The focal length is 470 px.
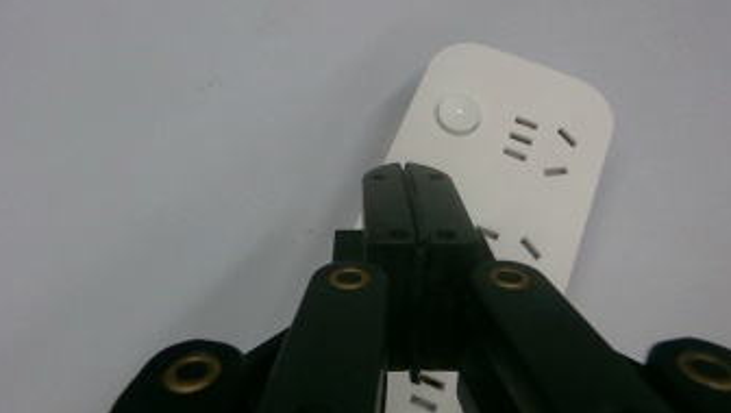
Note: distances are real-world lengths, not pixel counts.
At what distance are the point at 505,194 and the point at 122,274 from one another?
0.142 metres

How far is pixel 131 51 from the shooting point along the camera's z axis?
0.696 ft

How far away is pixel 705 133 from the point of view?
19.9cm

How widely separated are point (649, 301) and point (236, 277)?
0.509 feet

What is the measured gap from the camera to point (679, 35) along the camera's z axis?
21.6 centimetres

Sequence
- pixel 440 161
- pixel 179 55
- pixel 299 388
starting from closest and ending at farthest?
pixel 299 388, pixel 440 161, pixel 179 55

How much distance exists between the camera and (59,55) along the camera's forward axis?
0.212 metres

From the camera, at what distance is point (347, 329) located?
0.063 meters

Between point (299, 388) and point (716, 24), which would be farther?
point (716, 24)

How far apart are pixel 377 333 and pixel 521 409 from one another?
2.0cm

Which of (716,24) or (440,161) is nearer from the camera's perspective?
(440,161)

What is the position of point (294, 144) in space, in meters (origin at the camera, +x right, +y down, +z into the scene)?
(-0.029, -0.025, 0.195)

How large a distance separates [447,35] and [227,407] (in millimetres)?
197

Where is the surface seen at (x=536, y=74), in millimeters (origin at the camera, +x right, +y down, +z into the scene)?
(62, -48, 172)

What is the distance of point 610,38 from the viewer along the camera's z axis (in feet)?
0.707

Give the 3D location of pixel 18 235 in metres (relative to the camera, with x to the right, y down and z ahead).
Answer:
(-0.134, 0.011, 0.182)

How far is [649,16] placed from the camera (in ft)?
0.721

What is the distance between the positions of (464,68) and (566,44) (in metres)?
0.072

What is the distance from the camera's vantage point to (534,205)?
15.5cm

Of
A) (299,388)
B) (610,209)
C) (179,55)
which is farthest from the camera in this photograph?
(179,55)

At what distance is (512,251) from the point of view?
0.492ft

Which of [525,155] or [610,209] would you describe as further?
[610,209]

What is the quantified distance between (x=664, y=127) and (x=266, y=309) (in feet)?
0.592
